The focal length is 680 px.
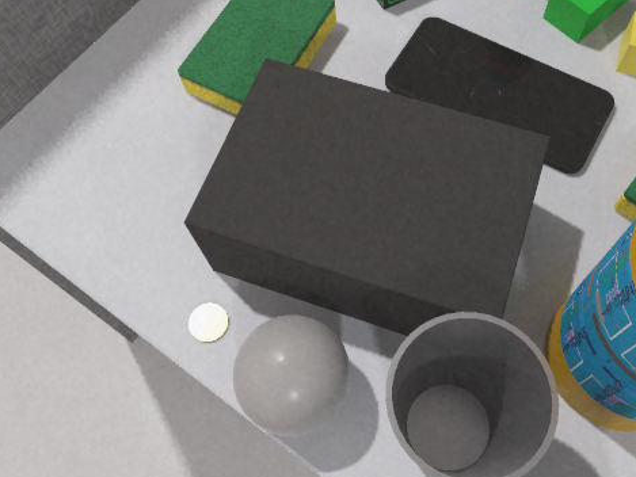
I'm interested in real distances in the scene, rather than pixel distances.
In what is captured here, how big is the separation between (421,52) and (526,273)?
0.185 m

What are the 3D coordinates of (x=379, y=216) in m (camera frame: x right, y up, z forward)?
(0.034, 0.012, 0.374)

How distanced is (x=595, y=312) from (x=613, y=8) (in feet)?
0.984

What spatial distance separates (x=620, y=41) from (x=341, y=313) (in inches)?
11.91

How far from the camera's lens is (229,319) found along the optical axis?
0.442 metres

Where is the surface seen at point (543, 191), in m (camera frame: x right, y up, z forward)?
(0.155, 0.032, 0.460)

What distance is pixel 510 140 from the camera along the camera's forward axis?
38.7cm

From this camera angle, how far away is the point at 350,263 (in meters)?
0.365

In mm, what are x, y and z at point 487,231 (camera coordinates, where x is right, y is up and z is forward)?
(92, 4, 366)

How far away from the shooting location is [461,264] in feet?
1.181

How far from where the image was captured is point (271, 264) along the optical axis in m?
0.395

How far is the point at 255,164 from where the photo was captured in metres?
0.392

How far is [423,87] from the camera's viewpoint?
1.609 feet

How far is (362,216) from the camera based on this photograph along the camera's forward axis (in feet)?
1.231

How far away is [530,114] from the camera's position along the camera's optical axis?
1.559ft

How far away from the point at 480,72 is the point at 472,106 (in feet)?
0.101
